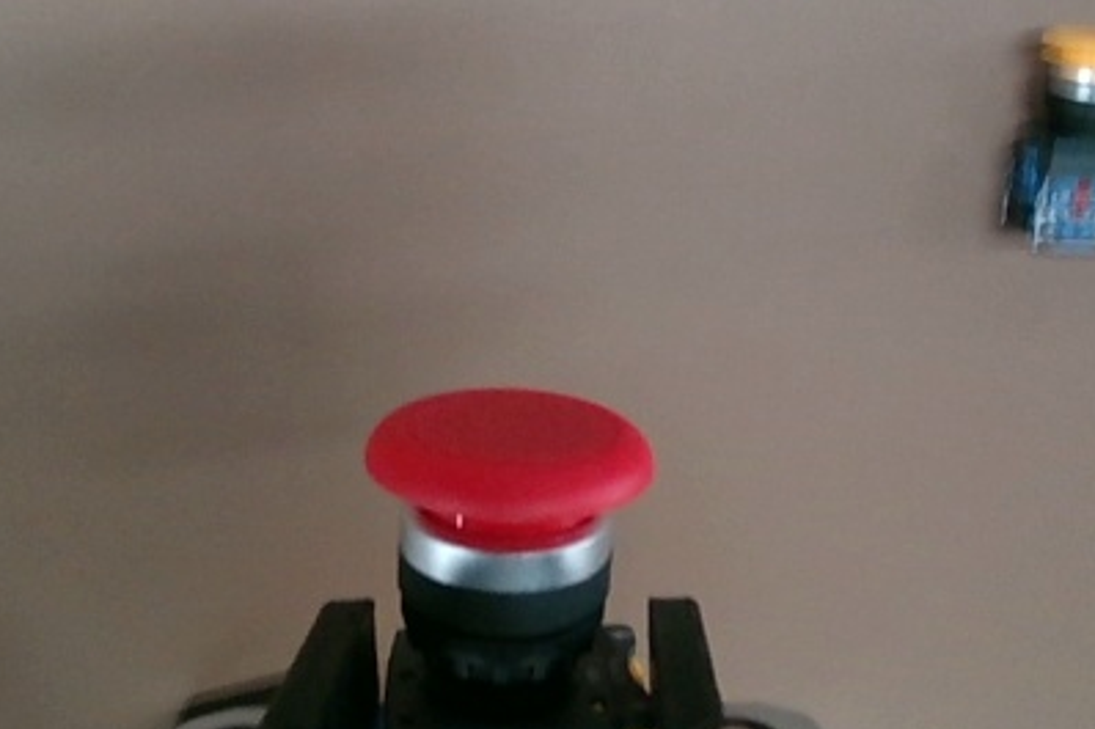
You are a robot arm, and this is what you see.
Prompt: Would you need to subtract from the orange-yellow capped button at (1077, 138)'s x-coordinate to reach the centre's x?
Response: yes

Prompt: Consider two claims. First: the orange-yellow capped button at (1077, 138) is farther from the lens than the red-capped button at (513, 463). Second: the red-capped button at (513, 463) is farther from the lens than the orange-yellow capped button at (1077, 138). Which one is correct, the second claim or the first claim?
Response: the first claim

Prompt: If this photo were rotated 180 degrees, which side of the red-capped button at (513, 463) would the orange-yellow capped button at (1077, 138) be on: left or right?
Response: left

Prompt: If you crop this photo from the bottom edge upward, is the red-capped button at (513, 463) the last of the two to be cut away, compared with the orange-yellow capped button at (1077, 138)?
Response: no

